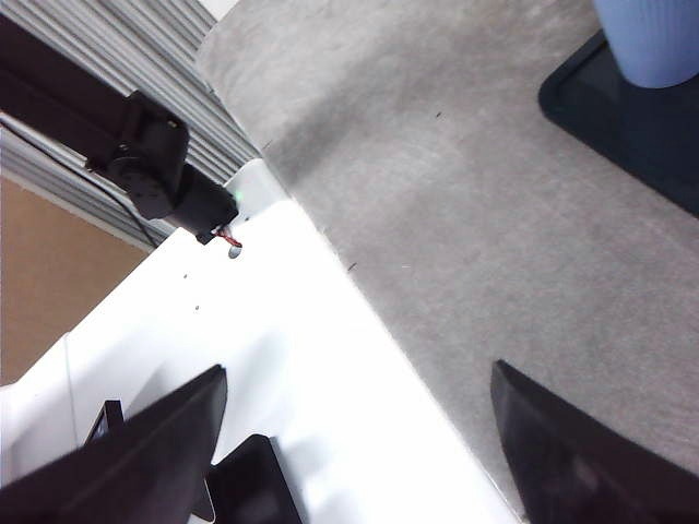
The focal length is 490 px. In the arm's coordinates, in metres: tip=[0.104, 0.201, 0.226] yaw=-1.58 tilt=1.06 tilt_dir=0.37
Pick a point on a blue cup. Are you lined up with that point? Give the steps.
Blue cup: at (651, 33)
Where the gripper would land if it went straight down: (562, 488)
Offset right in the picture ~ 0.116 m
Offset up in the picture ~ 0.229 m
Picture right, in the arm's axes = (cos(yaw), sin(yaw)) = (cos(-1.58), sin(-1.58)) = (-0.009, -1.000)
Picture up, in the arm's axes = (-sin(yaw), cos(yaw)) = (1.000, -0.009)
Move = offset right * picture right + offset up * picture up = 0.116 * (-0.009, -1.000) + 0.229 * (1.000, -0.009) = (0.228, -0.118) m
Target = tip + move = (0.104, 0.201) + (0.228, -0.118) = (0.332, 0.083) m
Length of the move = sqrt(0.228**2 + (-0.118)**2) = 0.257 m
Lined up (within 0.02 m)? 0.257 >= 0.02, so no
